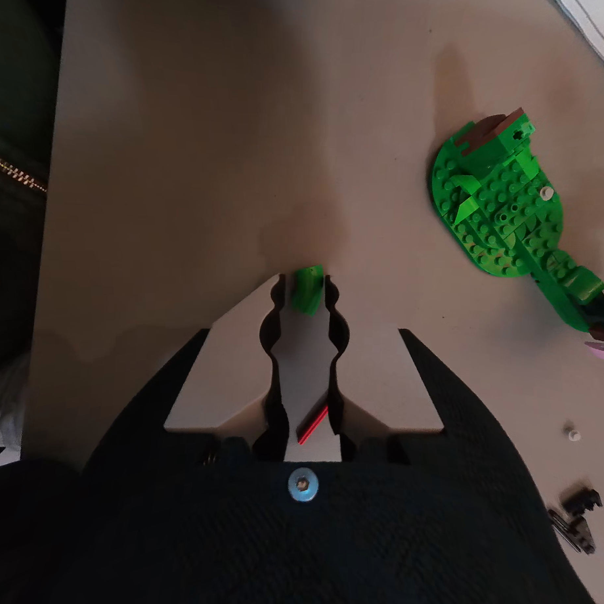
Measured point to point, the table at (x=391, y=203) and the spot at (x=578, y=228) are twelve centimetres apart.
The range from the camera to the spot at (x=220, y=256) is fifteen centimetres.
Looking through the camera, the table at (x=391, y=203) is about sixteen centimetres away.
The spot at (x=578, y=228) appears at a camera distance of sixteen centimetres.
